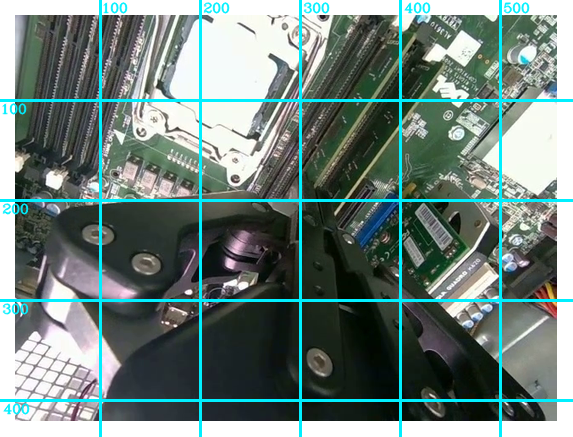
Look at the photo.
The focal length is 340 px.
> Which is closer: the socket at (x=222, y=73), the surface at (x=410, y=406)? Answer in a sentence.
Comparing how far the socket at (x=222, y=73) and the surface at (x=410, y=406) are from the camera, the nearer is the surface at (x=410, y=406).
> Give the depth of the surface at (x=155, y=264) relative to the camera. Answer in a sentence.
Looking through the camera, the surface at (x=155, y=264) is about 7.1 cm away.
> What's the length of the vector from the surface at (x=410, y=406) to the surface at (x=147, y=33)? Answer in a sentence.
The segment joining the surface at (x=410, y=406) and the surface at (x=147, y=33) has a length of 17.6 cm.
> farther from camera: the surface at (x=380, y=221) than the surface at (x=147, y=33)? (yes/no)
yes
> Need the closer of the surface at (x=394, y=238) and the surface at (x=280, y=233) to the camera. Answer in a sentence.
Looking at the surface at (x=394, y=238) and the surface at (x=280, y=233), what sits nearer the lens is the surface at (x=280, y=233).
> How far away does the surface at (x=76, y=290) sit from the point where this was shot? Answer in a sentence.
From the viewpoint of this photo, the surface at (x=76, y=290) is 6.7 cm away.
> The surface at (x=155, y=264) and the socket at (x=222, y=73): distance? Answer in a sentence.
As the crow flies, the surface at (x=155, y=264) to the socket at (x=222, y=73) is 11.7 cm.
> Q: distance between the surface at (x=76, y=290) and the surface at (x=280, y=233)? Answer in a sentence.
The distance of the surface at (x=76, y=290) from the surface at (x=280, y=233) is about 6.8 cm.
